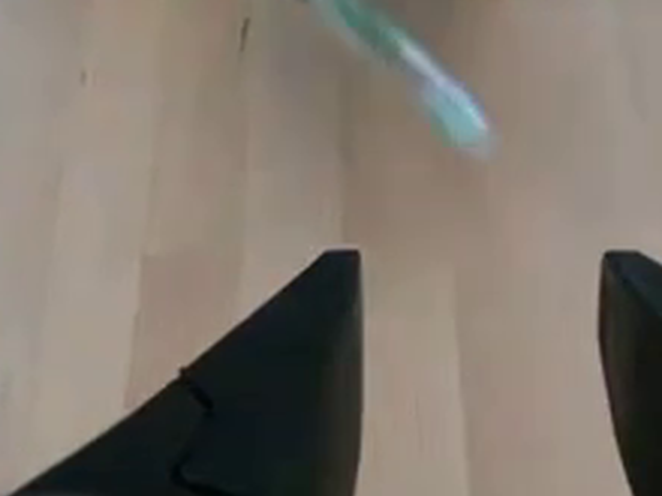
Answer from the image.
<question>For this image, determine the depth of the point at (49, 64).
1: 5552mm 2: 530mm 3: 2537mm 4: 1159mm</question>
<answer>2</answer>
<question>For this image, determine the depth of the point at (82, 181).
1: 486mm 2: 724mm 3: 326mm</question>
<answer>1</answer>
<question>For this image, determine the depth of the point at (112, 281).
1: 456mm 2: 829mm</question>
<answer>1</answer>
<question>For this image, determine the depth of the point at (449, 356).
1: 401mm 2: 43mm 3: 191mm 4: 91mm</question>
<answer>1</answer>
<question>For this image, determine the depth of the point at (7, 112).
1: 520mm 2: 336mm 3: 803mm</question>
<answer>1</answer>
